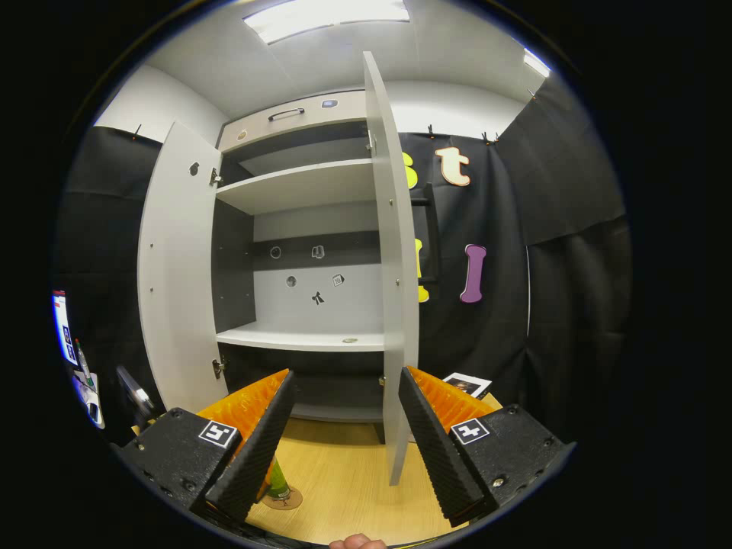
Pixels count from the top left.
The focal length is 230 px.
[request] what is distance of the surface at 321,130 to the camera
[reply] The surface at 321,130 sits about 51 cm away.
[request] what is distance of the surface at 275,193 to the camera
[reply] The surface at 275,193 sits about 62 cm away.
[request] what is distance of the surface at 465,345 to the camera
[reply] The surface at 465,345 sits about 92 cm away.
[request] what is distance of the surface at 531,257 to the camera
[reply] The surface at 531,257 sits about 87 cm away.
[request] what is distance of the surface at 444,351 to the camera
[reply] The surface at 444,351 sits about 93 cm away.
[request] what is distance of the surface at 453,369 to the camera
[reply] The surface at 453,369 sits about 93 cm away.
